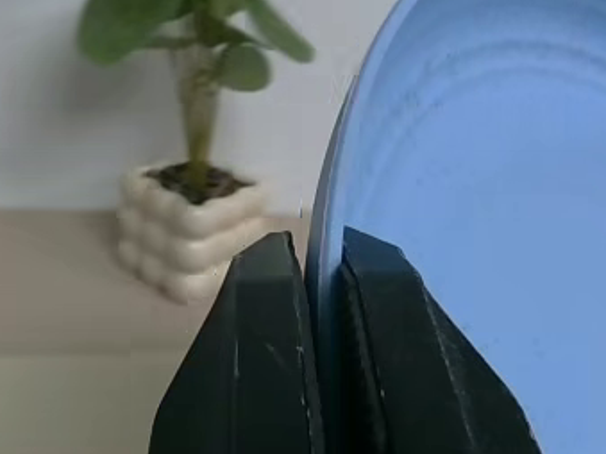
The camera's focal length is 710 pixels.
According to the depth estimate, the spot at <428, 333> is 7.4 cm from the camera.
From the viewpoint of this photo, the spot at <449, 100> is 14.8 cm away.
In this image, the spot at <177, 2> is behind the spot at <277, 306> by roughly 37.2 cm.
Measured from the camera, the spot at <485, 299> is 13.8 cm away.
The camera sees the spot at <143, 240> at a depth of 52.0 cm.
